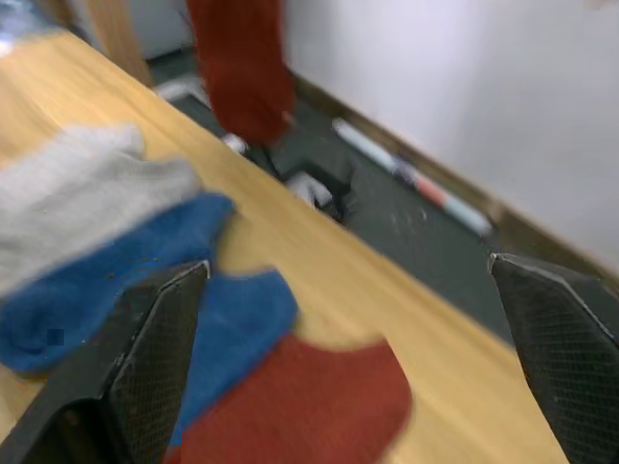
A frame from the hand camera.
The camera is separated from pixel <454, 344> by 25.8 cm.
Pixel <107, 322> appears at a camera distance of 7.2 cm.
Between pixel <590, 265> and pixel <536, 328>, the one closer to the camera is pixel <536, 328>.
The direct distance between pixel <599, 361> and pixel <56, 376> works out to 8.6 cm.
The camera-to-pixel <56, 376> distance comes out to 6.2 cm.
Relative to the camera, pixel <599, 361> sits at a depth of 6.5 cm.
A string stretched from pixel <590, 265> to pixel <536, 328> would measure 107.7 cm.
